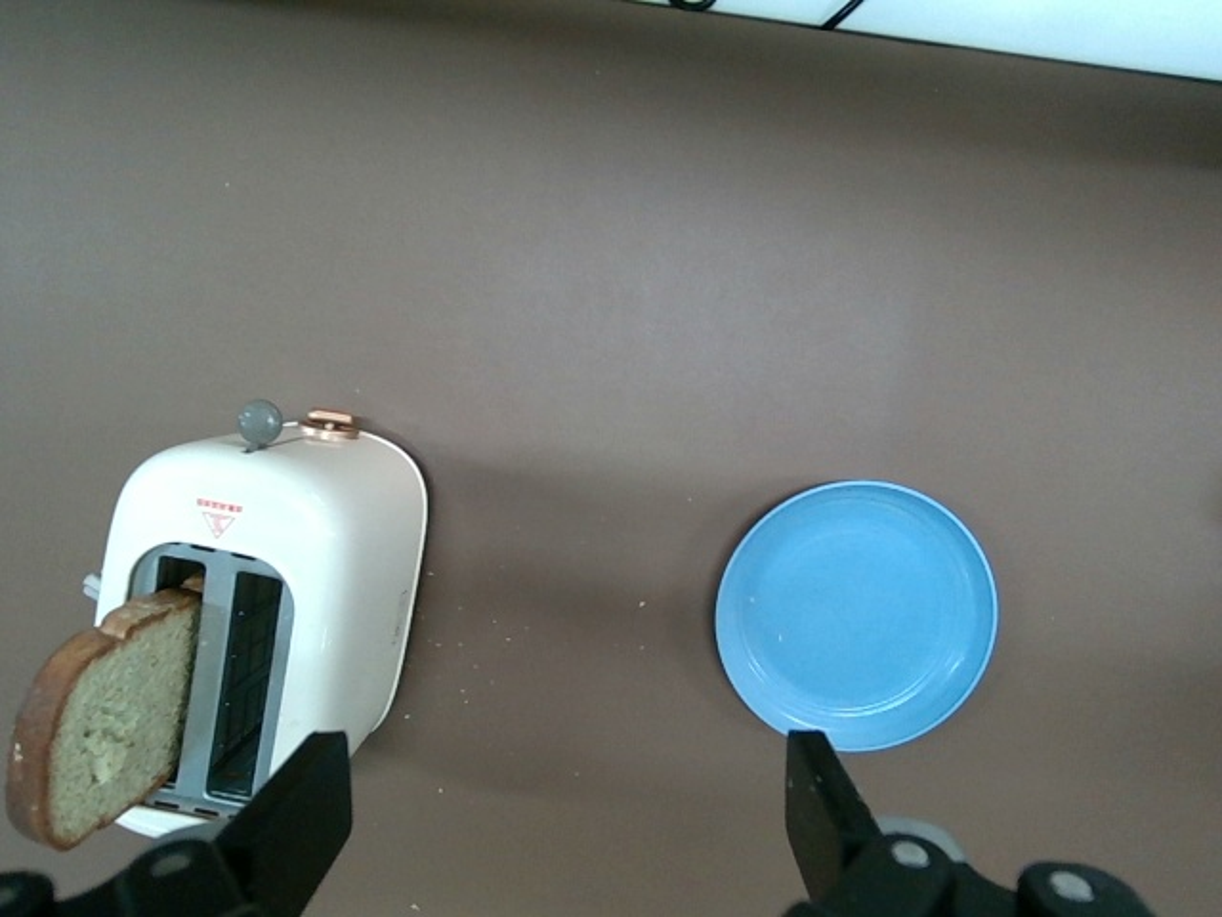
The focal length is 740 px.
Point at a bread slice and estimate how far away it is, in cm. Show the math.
Position in the image: (104, 711)
Endpoints: (80, 839), (117, 611)
Size in the image = sqrt((117 - 80)**2 + (839 - 611)**2) = 231 px
True size ~ 10.5 cm
Distance from the camera = focal length * true size / size in the image = 740 * 10.5 / 231 = 33.6 cm
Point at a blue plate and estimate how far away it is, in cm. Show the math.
Position in the image: (860, 593)
Endpoints: (727, 572), (990, 657)
Size in the image = sqrt((990 - 727)**2 + (657 - 572)**2) = 276 px
True size ~ 19.7 cm
Distance from the camera = focal length * true size / size in the image = 740 * 19.7 / 276 = 52.8 cm
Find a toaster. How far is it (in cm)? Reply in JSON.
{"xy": [298, 516], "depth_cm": 37.7}
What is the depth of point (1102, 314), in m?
0.52
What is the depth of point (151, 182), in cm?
51.7
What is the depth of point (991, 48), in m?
0.50
